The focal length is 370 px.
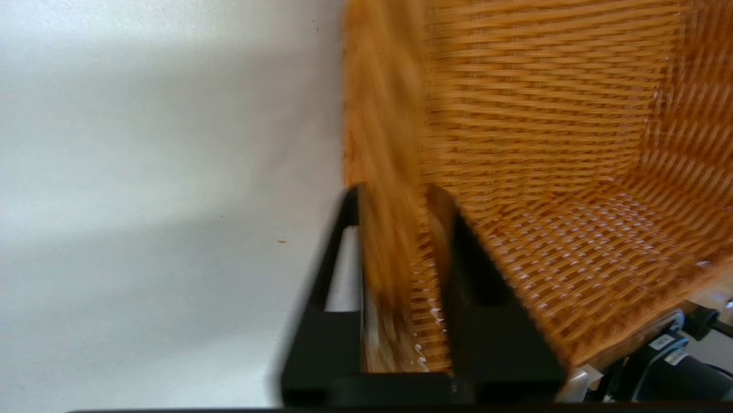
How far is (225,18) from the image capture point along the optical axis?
129mm

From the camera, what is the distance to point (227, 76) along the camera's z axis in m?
0.136

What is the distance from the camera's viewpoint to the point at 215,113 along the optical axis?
0.455 feet

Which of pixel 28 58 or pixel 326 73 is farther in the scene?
pixel 326 73

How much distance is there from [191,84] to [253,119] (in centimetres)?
2.5

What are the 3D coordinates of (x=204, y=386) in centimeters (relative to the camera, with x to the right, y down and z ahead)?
(-8.4, 8.7, 18.3)

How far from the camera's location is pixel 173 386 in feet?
0.574

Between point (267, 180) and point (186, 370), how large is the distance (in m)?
0.100

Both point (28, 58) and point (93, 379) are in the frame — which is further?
point (93, 379)

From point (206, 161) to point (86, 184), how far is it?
40mm

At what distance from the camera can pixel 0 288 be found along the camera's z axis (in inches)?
4.98

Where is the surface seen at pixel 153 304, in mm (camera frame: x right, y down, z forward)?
(-93, 39, 155)

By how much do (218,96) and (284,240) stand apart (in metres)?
0.070

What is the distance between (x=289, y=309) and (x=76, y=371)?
9.0 cm

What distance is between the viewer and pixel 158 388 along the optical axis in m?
0.171

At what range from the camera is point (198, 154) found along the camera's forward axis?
5.55 inches

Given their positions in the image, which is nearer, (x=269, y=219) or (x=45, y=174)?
(x=45, y=174)

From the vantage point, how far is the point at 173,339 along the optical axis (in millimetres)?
166

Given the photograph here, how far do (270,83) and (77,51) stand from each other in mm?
60

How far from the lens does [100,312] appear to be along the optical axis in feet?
0.478

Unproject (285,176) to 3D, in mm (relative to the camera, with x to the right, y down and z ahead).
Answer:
(-38, -15, 163)
